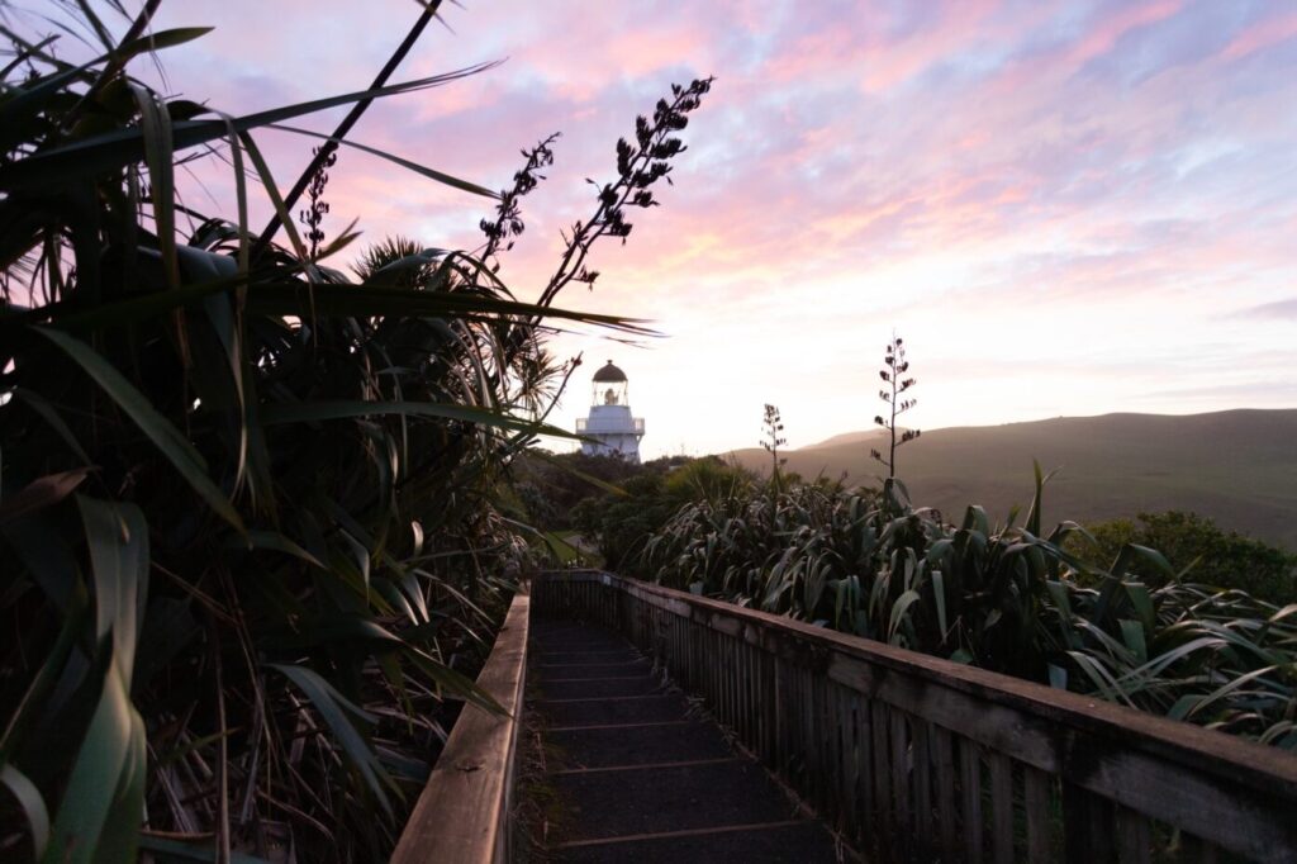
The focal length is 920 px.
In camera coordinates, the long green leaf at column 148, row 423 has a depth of 104in.
